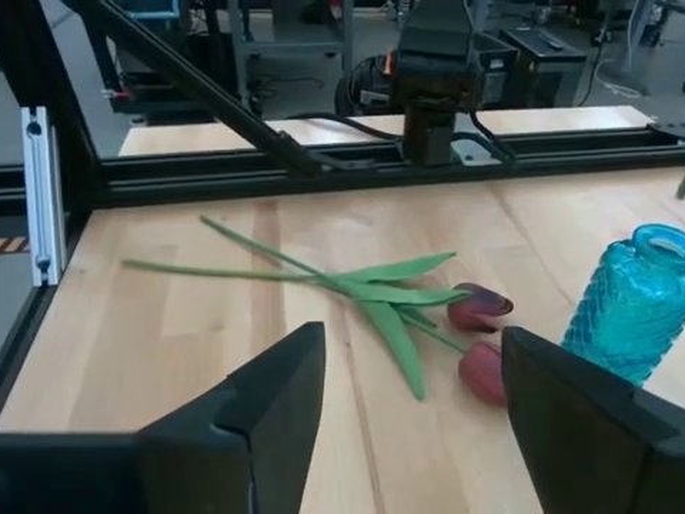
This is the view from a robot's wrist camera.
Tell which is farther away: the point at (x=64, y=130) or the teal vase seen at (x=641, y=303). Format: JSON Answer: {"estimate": "point at (x=64, y=130)"}
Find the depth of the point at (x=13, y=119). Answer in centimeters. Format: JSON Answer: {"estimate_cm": 256}
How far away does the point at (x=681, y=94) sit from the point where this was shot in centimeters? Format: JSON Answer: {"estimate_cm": 290}
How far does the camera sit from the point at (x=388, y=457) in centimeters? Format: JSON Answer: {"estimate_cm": 28}
